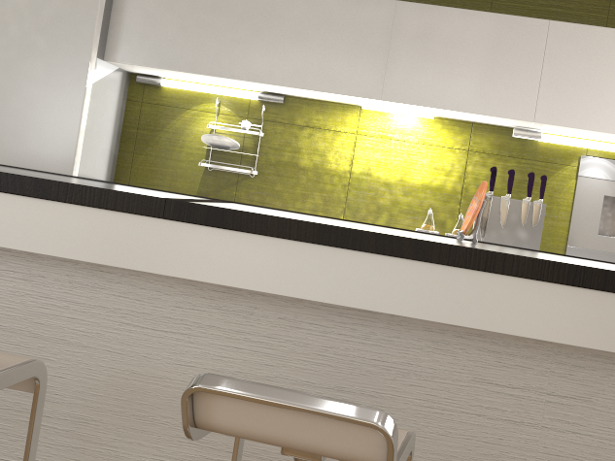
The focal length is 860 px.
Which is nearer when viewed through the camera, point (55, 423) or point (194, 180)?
point (55, 423)

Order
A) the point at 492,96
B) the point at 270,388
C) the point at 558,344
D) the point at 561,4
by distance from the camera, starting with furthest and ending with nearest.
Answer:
the point at 561,4 > the point at 492,96 > the point at 558,344 > the point at 270,388

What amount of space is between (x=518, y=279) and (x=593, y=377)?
0.40 metres

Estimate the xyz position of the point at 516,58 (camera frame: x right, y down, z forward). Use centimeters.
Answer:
(87, -71, 352)

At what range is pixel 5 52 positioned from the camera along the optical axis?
3727mm

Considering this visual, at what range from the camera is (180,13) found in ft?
12.3

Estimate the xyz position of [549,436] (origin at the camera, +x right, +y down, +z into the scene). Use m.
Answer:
(0.64, 0.55, 2.30)

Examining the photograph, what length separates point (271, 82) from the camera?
12.1 feet

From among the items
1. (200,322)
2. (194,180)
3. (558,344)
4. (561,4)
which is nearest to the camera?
(558,344)

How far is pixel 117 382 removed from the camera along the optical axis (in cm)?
248

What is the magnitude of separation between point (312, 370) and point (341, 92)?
1.59m

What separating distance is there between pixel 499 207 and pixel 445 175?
0.32 metres

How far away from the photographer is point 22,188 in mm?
2287

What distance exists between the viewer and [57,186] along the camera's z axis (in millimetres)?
2271

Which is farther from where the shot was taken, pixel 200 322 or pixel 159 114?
pixel 159 114

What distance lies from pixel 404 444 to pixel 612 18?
2726 millimetres

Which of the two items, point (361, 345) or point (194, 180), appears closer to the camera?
point (361, 345)

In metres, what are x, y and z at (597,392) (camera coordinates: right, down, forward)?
(0.77, 0.43, 2.28)

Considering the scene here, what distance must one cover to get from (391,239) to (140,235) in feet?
2.12

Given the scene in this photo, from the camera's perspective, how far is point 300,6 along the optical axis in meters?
3.66

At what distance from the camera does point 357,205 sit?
13.1 feet

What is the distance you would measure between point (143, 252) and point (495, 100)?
1869mm

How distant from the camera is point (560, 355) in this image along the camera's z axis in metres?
2.29
